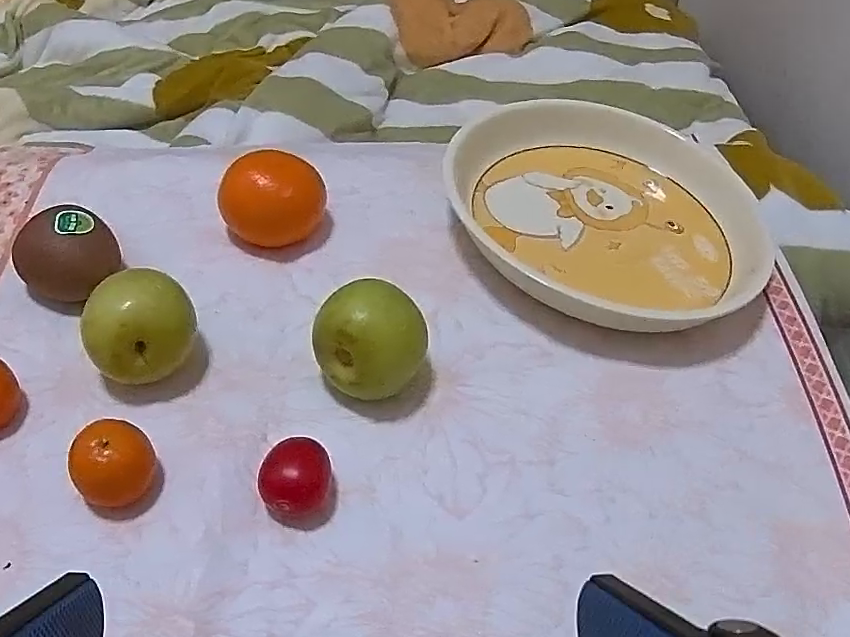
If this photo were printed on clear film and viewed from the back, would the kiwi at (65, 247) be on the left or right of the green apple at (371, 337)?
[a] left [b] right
[b]

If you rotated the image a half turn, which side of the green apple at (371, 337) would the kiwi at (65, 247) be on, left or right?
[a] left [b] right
[b]

